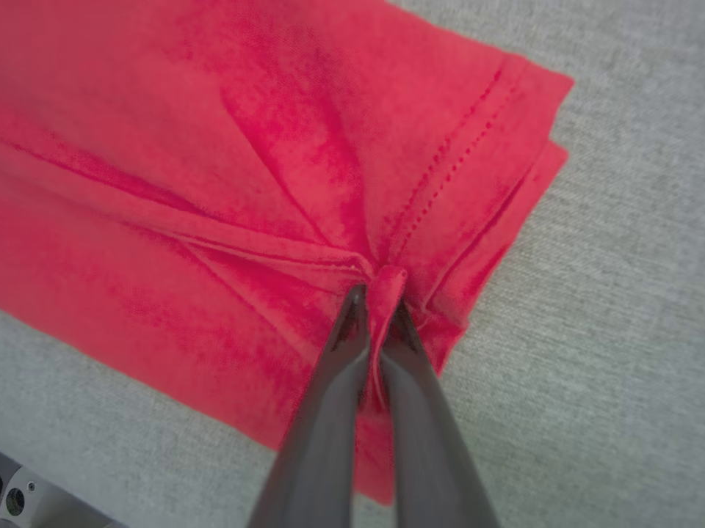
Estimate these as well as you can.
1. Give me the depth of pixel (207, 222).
~0.109 metres
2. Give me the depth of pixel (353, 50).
~0.100 metres
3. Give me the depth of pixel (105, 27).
~0.113 metres
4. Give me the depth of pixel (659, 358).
~0.091 metres
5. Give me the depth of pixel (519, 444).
~0.097 metres
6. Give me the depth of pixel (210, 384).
~0.113 metres
